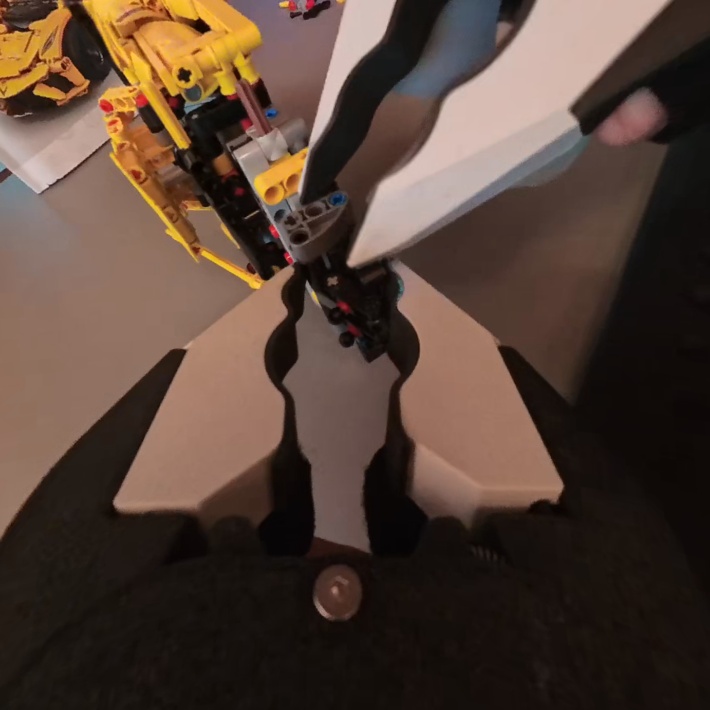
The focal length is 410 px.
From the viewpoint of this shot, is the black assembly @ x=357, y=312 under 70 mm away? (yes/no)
no
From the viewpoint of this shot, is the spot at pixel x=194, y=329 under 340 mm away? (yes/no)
yes
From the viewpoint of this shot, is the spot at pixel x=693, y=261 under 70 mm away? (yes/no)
no
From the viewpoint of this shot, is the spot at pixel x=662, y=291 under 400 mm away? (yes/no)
yes
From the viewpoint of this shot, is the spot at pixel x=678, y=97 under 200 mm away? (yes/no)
yes
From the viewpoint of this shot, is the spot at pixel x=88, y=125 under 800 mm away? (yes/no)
yes
